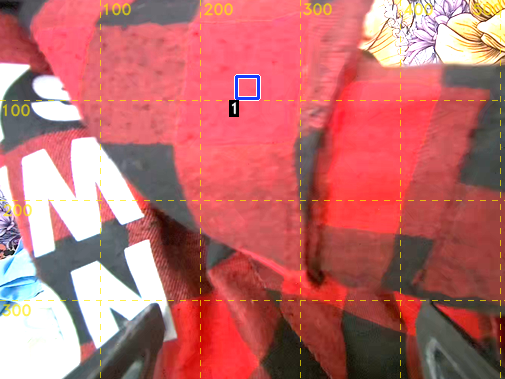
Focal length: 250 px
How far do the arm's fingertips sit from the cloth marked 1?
Approx. 7.6 centimetres

